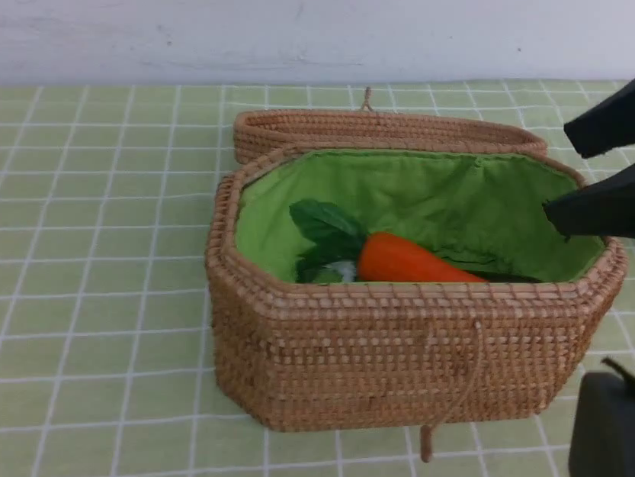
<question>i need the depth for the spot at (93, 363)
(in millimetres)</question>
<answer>498mm</answer>
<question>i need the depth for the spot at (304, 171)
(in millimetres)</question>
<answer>496mm</answer>
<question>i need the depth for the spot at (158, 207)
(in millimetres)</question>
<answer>631mm</answer>
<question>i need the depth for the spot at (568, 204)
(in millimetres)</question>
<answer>348mm</answer>
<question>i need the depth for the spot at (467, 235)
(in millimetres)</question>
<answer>539mm</answer>
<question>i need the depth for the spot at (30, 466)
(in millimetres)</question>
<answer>436mm</answer>
